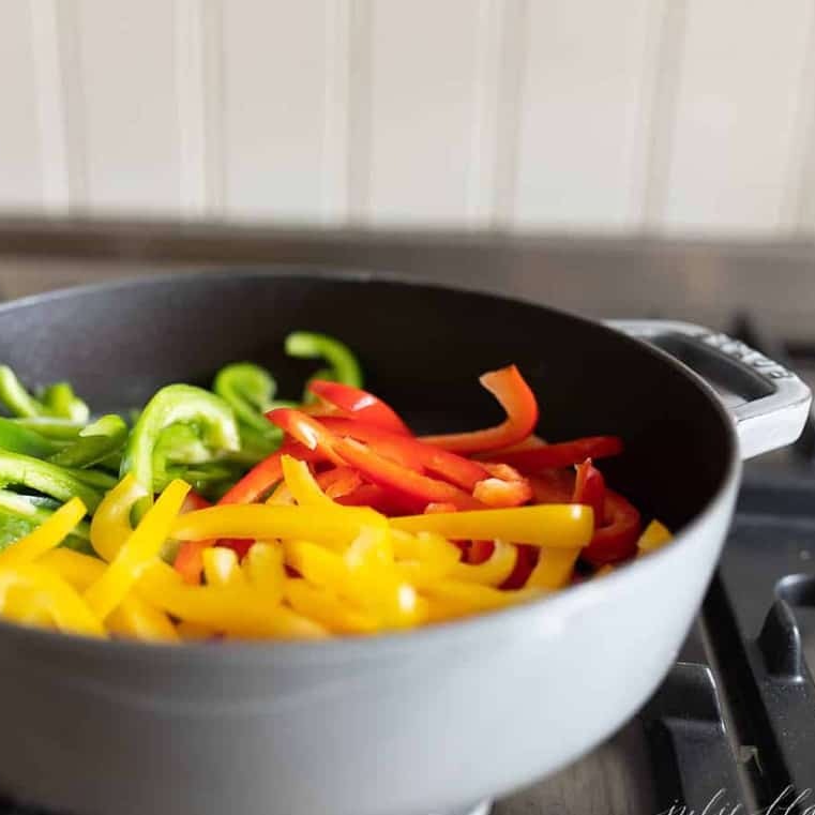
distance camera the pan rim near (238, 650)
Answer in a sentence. It's roughly 17.0 in from the lens.
